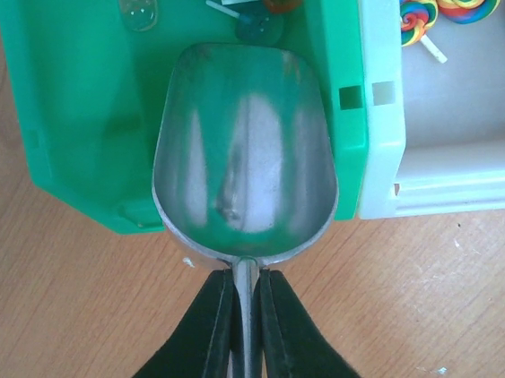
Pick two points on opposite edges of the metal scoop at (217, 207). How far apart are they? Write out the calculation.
Actual size ≈ 5.5 cm
Edge pixels: (155, 201), (331, 220)
Apparent size = √((331 - 155)² + (220 - 201)²) = 177 px
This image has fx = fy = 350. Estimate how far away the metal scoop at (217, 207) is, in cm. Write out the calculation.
Depth = focal length × actual size / apparent size = 350 × 5.5 / 177 = 10.9 cm
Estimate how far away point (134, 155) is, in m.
0.174
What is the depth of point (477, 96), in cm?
16.8
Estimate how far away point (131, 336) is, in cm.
23.1
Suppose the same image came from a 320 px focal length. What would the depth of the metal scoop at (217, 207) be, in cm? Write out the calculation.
Depth = focal length × actual size / apparent size = 320 × 5.5 / 177 = 9.9 cm
